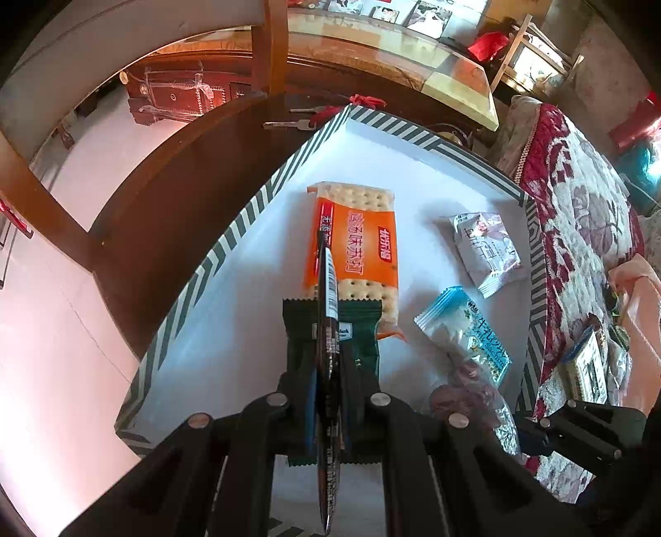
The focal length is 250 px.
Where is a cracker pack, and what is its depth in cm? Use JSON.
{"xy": [354, 217], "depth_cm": 16.5}
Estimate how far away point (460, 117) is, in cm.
36.9
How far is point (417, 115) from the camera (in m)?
0.42
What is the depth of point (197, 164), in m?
0.20
